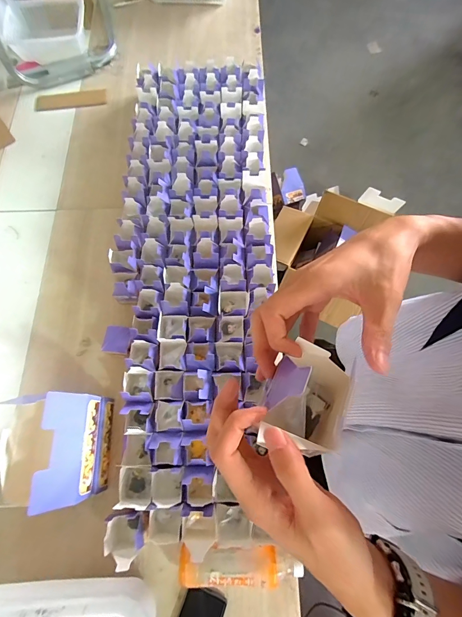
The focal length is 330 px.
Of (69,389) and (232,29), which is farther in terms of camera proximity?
(232,29)

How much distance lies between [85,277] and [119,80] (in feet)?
2.372

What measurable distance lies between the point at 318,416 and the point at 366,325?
3.92 inches

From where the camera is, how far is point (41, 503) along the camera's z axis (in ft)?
1.605

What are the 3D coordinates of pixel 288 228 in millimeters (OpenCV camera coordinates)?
(234, -327, 1343)

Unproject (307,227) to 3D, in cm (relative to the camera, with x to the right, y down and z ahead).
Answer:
(31.4, -33.3, 135.1)

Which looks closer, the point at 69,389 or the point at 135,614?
the point at 135,614

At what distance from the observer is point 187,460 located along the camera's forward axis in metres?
0.626

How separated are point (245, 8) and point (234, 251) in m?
1.045

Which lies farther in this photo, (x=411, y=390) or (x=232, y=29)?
(x=232, y=29)

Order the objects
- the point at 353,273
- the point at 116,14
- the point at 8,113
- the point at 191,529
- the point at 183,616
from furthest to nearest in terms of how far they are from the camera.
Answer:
the point at 116,14 > the point at 8,113 > the point at 183,616 > the point at 191,529 > the point at 353,273

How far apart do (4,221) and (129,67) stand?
68.1 cm

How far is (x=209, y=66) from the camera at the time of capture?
0.956 m

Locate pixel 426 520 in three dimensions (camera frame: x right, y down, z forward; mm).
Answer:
(175, 190, 300)

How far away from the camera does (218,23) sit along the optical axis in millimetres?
1080

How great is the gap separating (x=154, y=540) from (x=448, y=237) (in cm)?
63.4

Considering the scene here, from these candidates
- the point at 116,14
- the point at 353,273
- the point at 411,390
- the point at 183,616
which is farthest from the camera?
the point at 116,14

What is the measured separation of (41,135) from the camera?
3.277 feet

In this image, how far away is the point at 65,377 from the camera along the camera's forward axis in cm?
74.8

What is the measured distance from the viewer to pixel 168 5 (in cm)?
119.5

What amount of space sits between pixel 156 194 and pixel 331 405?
0.699m

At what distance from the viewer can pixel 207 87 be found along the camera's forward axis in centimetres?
91.4

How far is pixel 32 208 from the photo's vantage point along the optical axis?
0.906 metres
